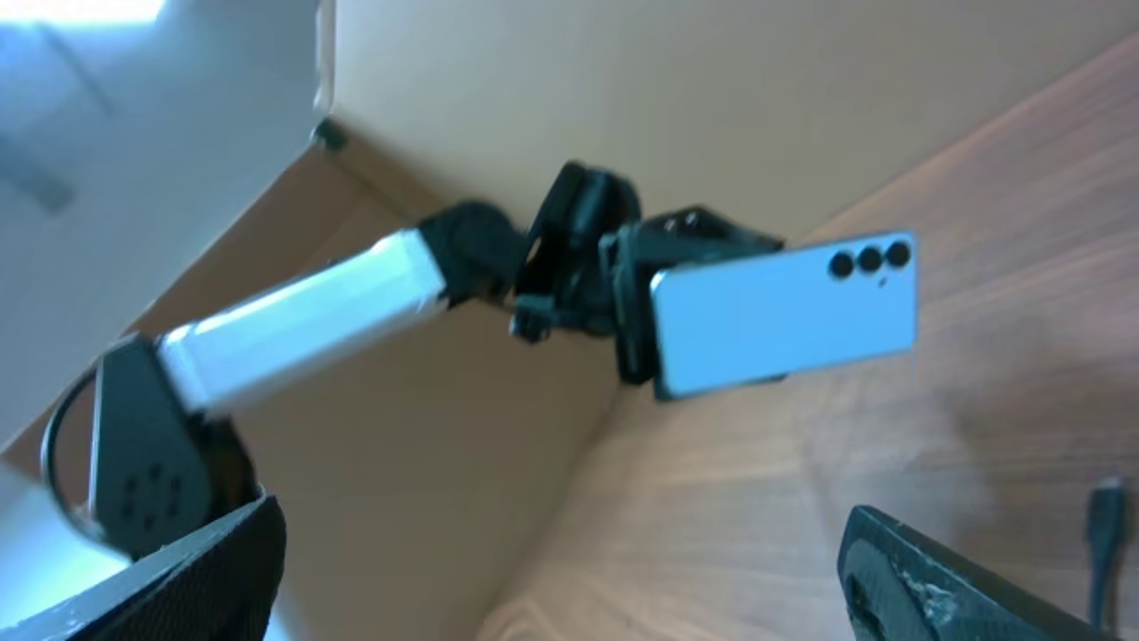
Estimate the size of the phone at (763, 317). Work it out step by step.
Actual span ~ 14.1 cm
Edge pixels: (656, 335), (915, 293)
Span in the image = sqrt((915 - 656)**2 + (335 - 293)**2) = 262 px
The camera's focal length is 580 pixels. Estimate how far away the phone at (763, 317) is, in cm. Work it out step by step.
Distance from the camera = focal length * actual span / span in the image = 580 * 14.1 / 262 = 31.2 cm
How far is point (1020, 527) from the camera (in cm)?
27.9
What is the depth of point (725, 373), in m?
0.313
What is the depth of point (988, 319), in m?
0.386
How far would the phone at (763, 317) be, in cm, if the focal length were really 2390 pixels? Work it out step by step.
Distance from the camera = focal length * actual span / span in the image = 2390 * 14.1 / 262 = 128.6 cm
